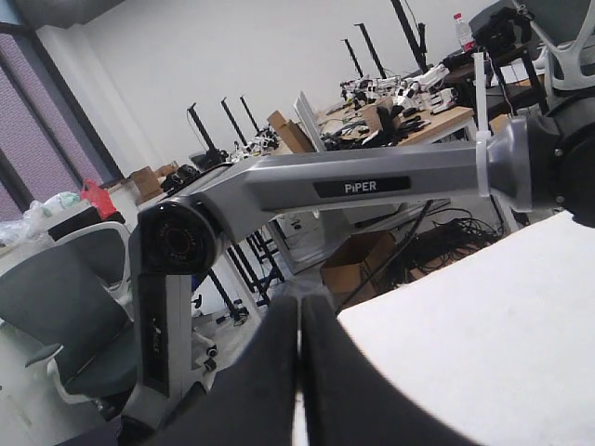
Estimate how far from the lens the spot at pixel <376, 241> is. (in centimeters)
Around 237.5 cm
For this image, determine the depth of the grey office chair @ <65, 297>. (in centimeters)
Around 222.7 cm
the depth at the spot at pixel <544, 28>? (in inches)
Around 84.1 in
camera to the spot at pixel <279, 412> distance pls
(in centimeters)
Around 6.7 cm
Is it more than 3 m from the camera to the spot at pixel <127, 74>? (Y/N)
Y
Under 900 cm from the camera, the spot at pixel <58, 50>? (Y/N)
Y
